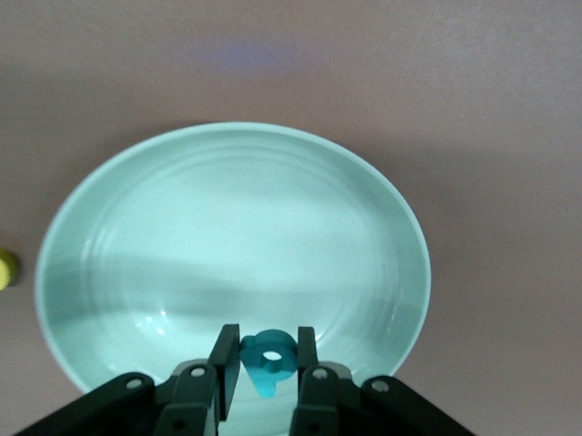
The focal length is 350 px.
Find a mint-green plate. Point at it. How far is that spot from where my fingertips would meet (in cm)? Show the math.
Where the fingertips would meet: pixel (270, 347), depth ≈ 16.4 cm
Mint-green plate: pixel (251, 224), depth ≈ 18.7 cm
Ahead = object depth - fingertip depth = 18.7 - 16.4 = 2.3 cm
Right of the fingertips ≈ -1.1 cm
Down from the fingertips ≈ -5.7 cm
Distance = √(ahead² + right² + down²) = √(2.3² + (-1.1)² + (-5.7)²) = 6.2 cm
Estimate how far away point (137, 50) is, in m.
0.153
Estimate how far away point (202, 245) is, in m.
0.189
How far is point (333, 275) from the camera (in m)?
0.205
